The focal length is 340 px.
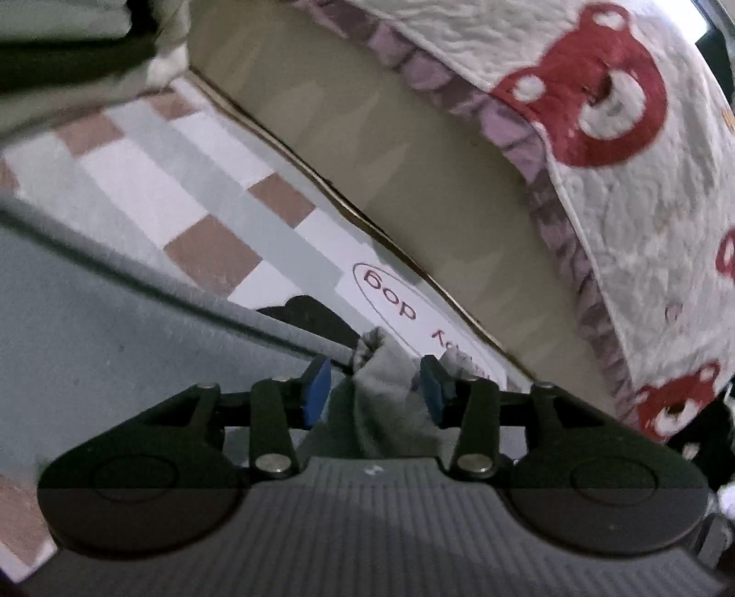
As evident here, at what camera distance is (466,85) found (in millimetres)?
323

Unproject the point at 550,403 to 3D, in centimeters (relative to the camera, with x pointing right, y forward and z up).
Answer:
(4.8, 8.2, -3.0)

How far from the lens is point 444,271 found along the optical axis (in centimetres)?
47.0

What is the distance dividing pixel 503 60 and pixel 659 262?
0.345 meters

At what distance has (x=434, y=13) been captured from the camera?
0.292 meters

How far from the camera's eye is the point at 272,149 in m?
0.420

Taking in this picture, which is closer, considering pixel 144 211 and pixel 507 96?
pixel 144 211

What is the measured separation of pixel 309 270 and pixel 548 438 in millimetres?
304

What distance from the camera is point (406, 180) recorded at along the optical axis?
0.416 m

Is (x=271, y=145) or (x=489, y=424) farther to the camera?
(x=271, y=145)

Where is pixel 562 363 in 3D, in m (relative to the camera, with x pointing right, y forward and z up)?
(0.305, 0.493, -0.110)

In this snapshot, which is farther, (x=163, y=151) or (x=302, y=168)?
(x=302, y=168)

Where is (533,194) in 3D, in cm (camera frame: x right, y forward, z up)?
(19.2, 37.3, 12.3)

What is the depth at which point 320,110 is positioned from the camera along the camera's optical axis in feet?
1.286

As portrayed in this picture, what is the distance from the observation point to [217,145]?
0.357 metres

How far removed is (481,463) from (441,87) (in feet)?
1.282

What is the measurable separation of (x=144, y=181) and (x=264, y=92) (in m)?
0.225

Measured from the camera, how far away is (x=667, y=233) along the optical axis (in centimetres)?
34.1

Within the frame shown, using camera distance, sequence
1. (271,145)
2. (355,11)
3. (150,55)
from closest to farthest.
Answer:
(150,55)
(355,11)
(271,145)

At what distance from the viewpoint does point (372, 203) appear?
44.5cm

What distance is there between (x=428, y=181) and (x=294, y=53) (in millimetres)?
245

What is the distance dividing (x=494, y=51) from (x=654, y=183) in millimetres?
265

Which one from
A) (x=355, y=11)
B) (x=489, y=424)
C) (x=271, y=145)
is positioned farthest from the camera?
(x=271, y=145)
